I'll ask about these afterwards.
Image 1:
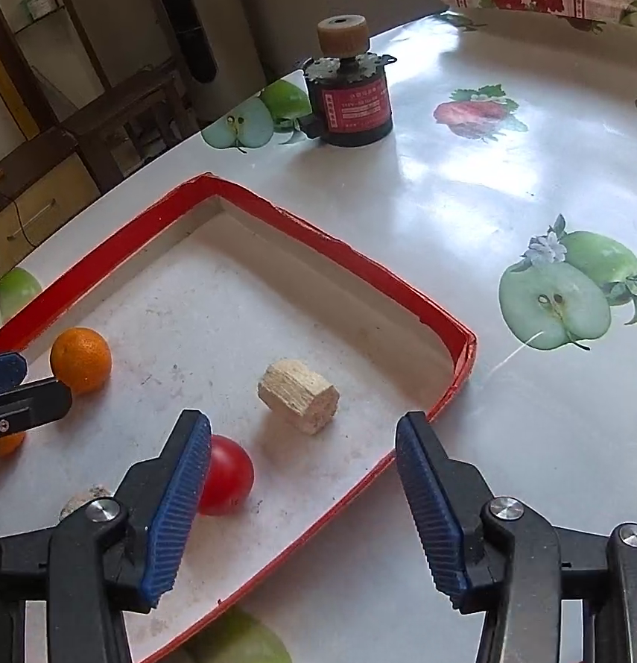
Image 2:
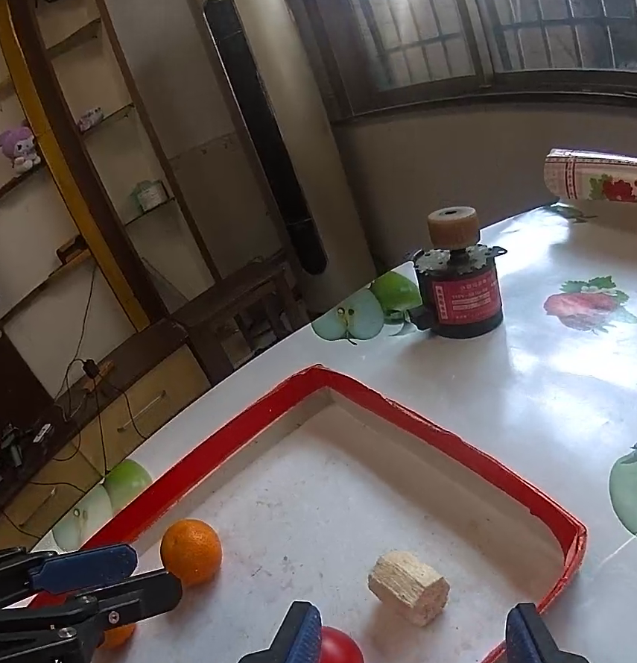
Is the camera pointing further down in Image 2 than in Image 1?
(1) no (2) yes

1

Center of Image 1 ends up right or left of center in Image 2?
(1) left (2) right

2

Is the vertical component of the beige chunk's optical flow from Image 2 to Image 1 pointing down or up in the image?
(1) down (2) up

2

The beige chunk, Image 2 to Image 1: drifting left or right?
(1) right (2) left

2

